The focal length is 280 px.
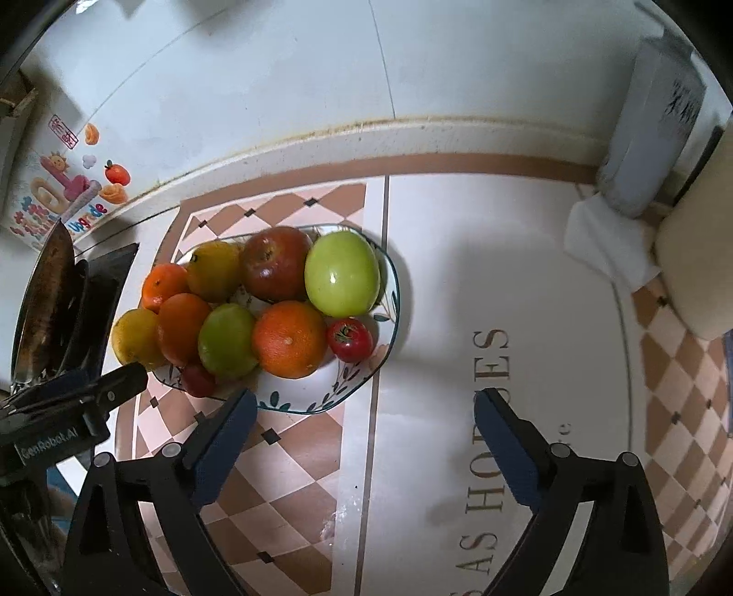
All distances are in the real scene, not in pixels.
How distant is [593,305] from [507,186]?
151 millimetres

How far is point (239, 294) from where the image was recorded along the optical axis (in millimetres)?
259

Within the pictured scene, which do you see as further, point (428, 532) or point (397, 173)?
point (397, 173)

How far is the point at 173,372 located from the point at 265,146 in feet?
0.926

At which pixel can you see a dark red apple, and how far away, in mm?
[275, 262], 195 mm

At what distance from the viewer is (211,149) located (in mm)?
293

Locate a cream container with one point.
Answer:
[701, 257]

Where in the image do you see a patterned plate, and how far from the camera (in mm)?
(359,380), 186 mm

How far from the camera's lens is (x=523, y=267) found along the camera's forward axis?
21.8 cm

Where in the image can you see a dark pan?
[48,294]

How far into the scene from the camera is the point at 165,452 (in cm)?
6.3

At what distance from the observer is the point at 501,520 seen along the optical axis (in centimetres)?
14.9

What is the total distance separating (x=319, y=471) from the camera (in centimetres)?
19.3

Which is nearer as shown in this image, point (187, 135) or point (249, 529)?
point (249, 529)

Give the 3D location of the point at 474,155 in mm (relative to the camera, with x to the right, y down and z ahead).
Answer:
(128, -182, 276)

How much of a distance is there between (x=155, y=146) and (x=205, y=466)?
42.5 cm

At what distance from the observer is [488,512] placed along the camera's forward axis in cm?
15.5

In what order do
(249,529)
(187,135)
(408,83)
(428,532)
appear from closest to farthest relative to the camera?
(428,532) → (249,529) → (408,83) → (187,135)

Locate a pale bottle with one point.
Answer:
(655, 119)

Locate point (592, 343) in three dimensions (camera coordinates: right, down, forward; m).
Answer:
(0.192, 0.026, 0.180)

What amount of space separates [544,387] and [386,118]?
1.002 ft

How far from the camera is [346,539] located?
0.167 m
